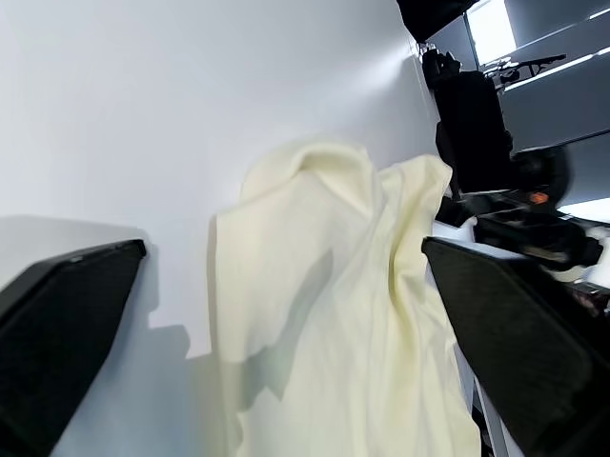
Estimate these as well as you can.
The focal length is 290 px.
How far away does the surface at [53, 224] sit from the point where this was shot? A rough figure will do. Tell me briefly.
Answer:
About 9cm from the camera.
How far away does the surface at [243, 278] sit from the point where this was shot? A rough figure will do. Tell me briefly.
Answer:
About 12cm from the camera.
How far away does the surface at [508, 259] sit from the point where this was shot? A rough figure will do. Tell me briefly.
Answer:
About 7cm from the camera.
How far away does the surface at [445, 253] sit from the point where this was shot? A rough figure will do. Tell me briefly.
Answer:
About 9cm from the camera.
